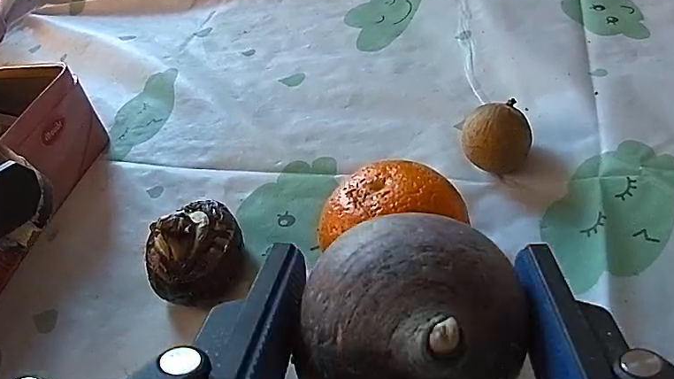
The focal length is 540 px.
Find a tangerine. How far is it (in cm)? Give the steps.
Position in the image: (382, 186)
Edges: (322, 210), (454, 186)
Size in the image = √((454 − 322)² + (210 − 186)²) = 134 px
Actual size ≈ 4.1 cm
Distance from the camera = focal length × actual size ÷ size in the image = 540 × 4.1 ÷ 134 = 16.5 cm
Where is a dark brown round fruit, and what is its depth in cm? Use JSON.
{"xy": [411, 346], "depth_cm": 8.4}
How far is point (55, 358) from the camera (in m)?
0.156
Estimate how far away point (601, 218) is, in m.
0.171
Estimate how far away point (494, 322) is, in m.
0.090
